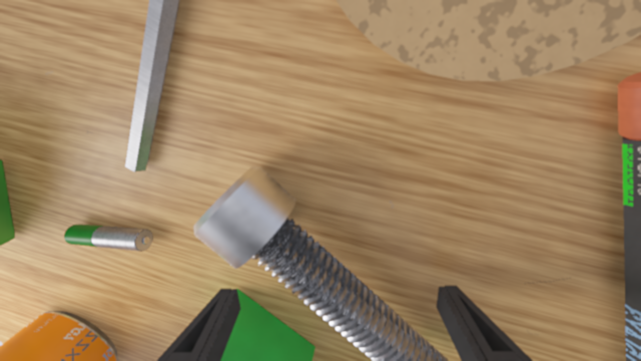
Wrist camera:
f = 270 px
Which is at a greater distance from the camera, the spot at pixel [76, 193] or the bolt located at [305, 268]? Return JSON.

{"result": "spot at pixel [76, 193]"}

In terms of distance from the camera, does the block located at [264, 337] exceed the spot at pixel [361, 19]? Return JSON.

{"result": true}

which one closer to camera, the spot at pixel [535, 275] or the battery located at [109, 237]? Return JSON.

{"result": "spot at pixel [535, 275]"}

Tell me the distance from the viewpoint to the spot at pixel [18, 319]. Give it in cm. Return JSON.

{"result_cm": 22.1}

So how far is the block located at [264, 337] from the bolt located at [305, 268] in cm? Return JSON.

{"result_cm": 6.5}

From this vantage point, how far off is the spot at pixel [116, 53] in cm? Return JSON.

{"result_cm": 9.5}

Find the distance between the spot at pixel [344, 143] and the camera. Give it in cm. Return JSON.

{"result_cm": 9.1}

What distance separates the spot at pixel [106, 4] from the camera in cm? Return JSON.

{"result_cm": 8.8}

